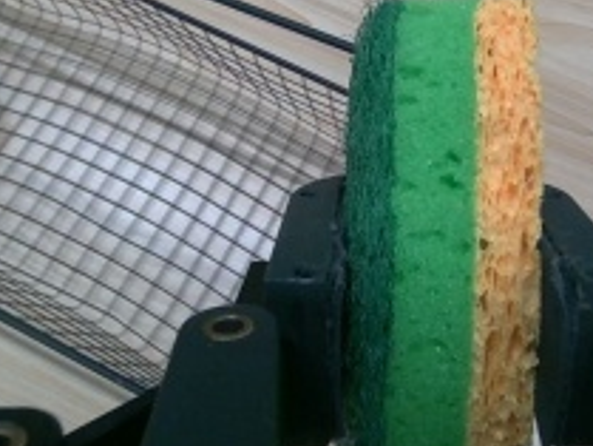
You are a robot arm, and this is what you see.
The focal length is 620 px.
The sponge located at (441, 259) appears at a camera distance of 7.9 centimeters.
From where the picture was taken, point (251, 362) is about 6.8 centimeters away.
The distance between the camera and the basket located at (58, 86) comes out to 36.5 centimeters.
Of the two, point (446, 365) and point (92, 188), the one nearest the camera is point (446, 365).
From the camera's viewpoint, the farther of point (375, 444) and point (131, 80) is point (131, 80).
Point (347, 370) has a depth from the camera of 8.6 centimeters.
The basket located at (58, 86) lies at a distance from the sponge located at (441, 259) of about 33.5 centimeters.
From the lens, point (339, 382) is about 8.3 centimeters away.
